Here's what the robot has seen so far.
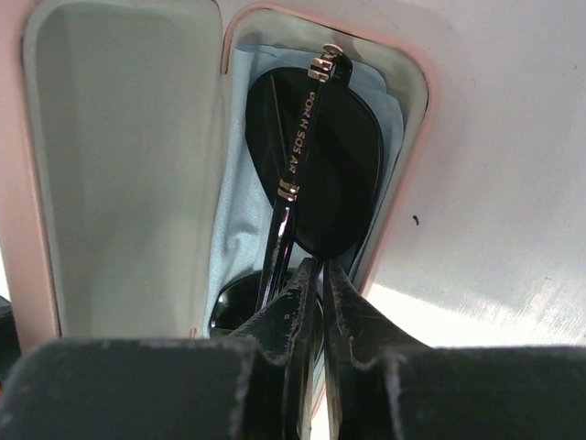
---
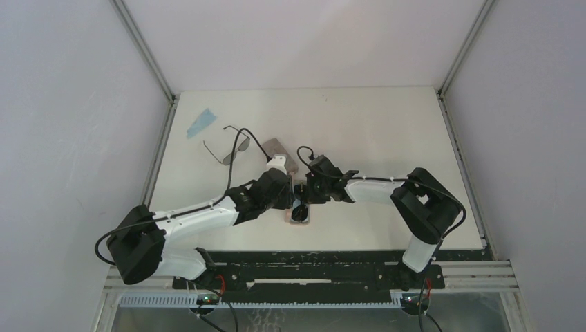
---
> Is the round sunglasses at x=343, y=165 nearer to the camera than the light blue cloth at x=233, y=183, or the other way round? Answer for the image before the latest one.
the round sunglasses
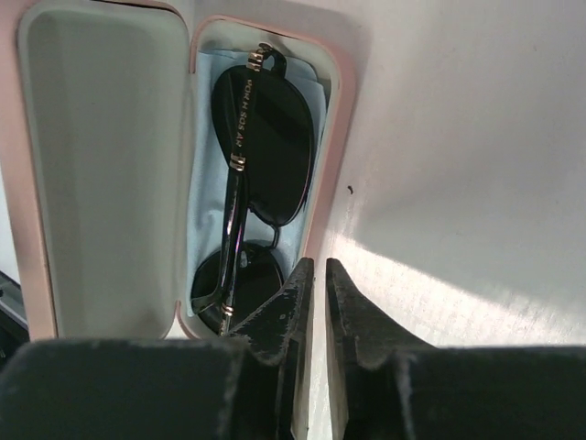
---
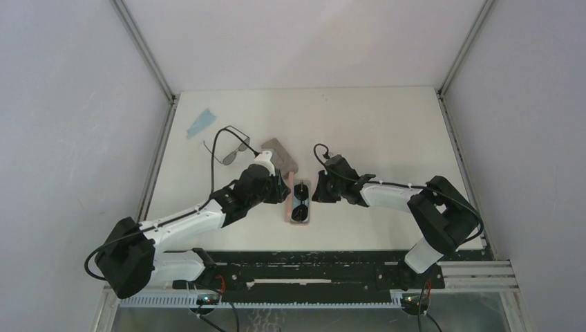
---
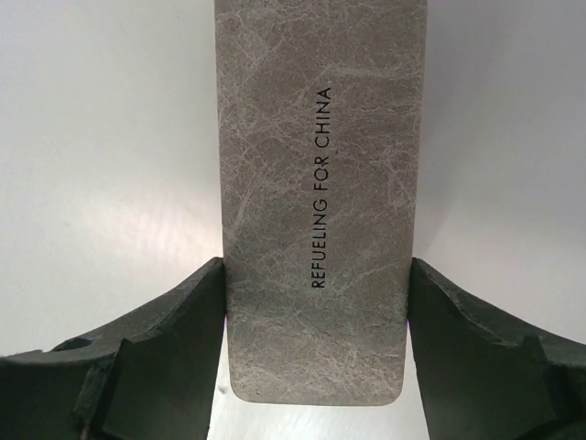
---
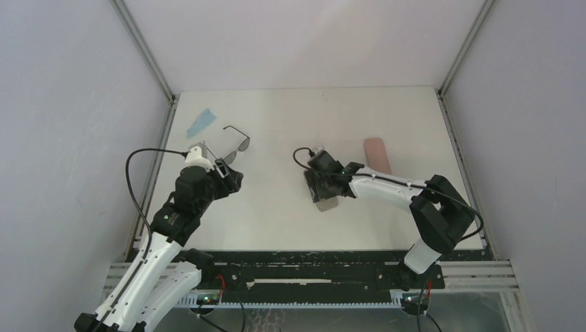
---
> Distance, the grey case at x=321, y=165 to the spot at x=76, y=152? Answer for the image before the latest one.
roughly 12.0 cm
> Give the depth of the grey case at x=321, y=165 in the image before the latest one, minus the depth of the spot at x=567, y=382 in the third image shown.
9.9 cm
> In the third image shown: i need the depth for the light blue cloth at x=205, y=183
roughly 17.3 cm
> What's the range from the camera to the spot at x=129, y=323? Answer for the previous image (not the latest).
roughly 8.8 cm
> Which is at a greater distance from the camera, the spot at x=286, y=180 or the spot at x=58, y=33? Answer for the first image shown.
the spot at x=286, y=180
